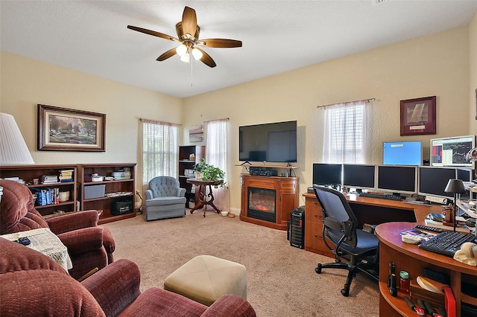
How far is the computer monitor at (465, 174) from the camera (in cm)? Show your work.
Edges: (456, 174), (473, 174)
True size across the view ~ 15.8 cm
Apparent size = 473 - 456 = 17 px
Focal length ~ 210 px
Distance from the camera = focal length * true size / apparent size = 210 * 15.8 / 17 = 195.2 cm
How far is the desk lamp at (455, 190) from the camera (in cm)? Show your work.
Edges: (464, 185), (453, 231)
True size across the view ~ 30.1 cm
Apparent size = sqrt((464 - 453)**2 + (231 - 185)**2) = 47 px
Distance from the camera = focal length * true size / apparent size = 210 * 30.1 / 47 = 134.5 cm
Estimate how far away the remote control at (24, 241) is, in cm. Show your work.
Edges: (16, 241), (30, 241)
True size across the view ~ 8.7 cm
Apparent size = 30 - 16 = 14 px
Distance from the camera = focal length * true size / apparent size = 210 * 8.7 / 14 = 130.5 cm
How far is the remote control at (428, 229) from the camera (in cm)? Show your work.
Edges: (415, 226), (443, 231)
True size across the view ~ 21.0 cm
Apparent size = sqrt((443 - 415)**2 + (231 - 226)**2) = 28 px
Distance from the camera = focal length * true size / apparent size = 210 * 21.0 / 28 = 157.5 cm
